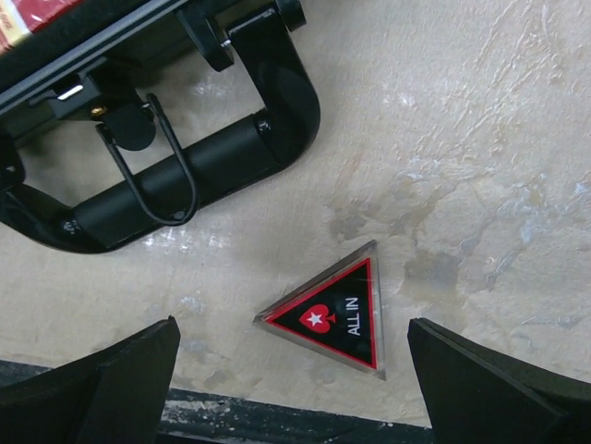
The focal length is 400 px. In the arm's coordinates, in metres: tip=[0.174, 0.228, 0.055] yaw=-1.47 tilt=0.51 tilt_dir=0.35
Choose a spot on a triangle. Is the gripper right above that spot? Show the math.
Triangle: pixel (326, 316)
Where the gripper would land: (306, 280)
Gap right in the image ≈ 0.010 m
Gap up in the image ≈ -0.016 m
Image right, in the arm's axes = (cos(yaw), sin(yaw)) = (cos(-1.47), sin(-1.47)) = (0.101, -0.995)
Image up, in the arm's axes = (-sin(yaw), cos(yaw)) = (0.995, 0.101)
Move = gap right · image right + gap up · image up = 0.010 · (0.101, -0.995) + (-0.016) · (0.995, 0.101) = (-0.015, -0.012) m
Target = tip + move = (0.174, 0.228) + (-0.015, -0.012) = (0.159, 0.216) m
Length of the move = √((-0.015)² + (-0.012)²) = 0.019 m
Lined up (within 0.02 m)? 0.019 < 0.02, so yes
